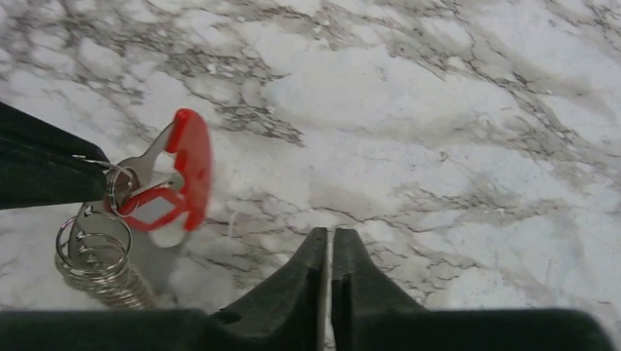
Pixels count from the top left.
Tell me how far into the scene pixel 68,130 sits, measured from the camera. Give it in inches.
12.6 in

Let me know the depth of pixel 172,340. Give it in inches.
1.4 in

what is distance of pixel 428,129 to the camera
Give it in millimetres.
311 mm

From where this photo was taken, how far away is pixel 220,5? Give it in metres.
0.341 m

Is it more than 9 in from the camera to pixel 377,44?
yes

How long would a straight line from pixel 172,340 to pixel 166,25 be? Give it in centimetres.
34.2 cm

